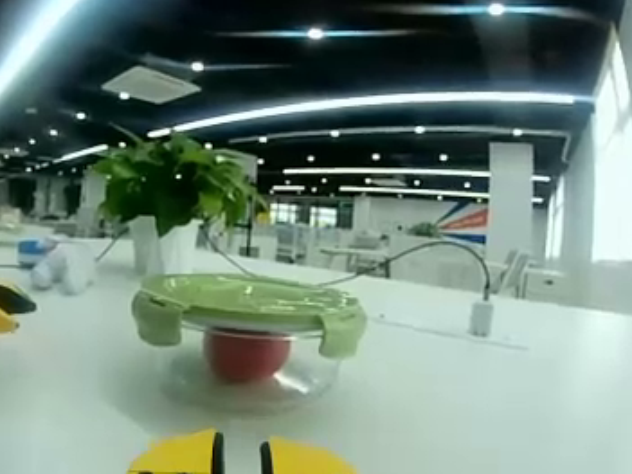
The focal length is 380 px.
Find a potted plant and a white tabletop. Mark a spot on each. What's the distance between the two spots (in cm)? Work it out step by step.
Potted plant: pixel (179, 193), depth ≈ 74.7 cm
White tabletop: pixel (530, 426), depth ≈ 20.8 cm
Difference across the image ≈ 44.3 cm
Depth difference = 74.7 − 20.8 = 53.9 cm
Straight-line distance = √(difference across the image² + depth difference²) = √(44.3² + 53.9²) = 69.8 cm
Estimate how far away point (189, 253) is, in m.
0.860
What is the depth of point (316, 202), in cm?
557.2
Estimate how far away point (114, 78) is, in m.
4.201
